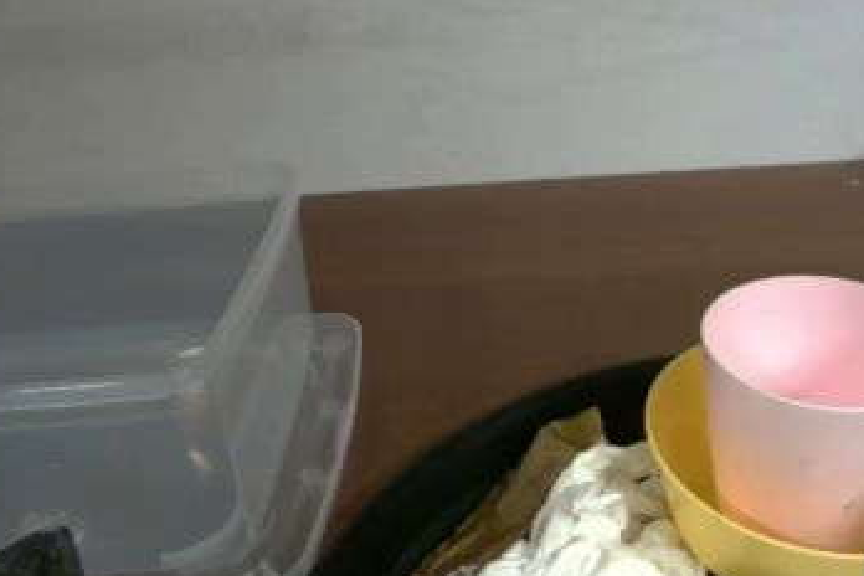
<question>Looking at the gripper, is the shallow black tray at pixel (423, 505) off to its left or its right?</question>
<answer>left</answer>
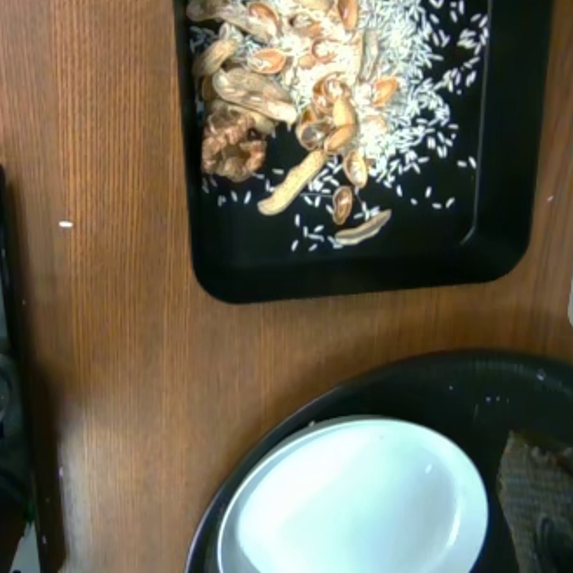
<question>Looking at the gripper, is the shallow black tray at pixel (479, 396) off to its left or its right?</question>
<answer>right</answer>
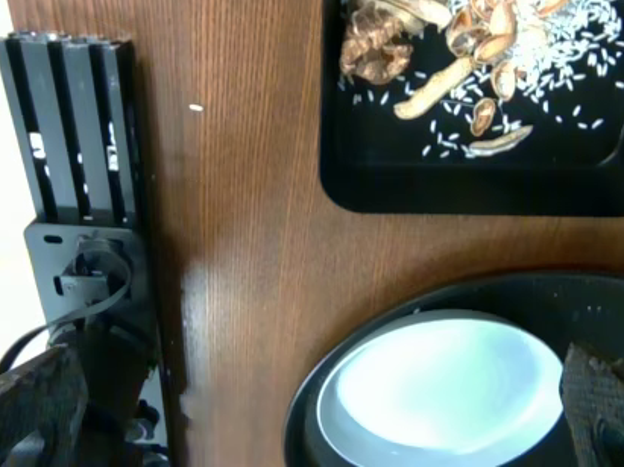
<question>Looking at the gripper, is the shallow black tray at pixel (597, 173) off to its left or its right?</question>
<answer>right</answer>
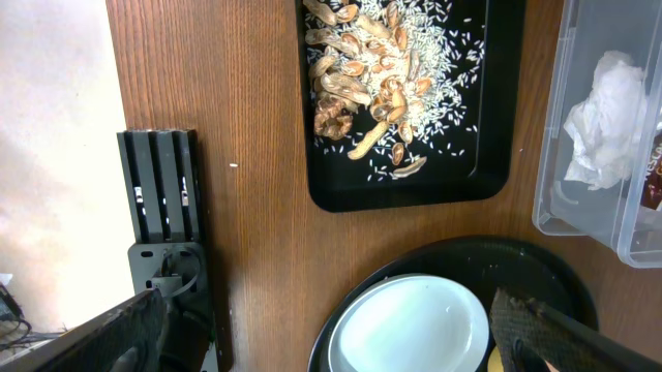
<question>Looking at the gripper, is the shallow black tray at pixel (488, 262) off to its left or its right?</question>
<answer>right</answer>
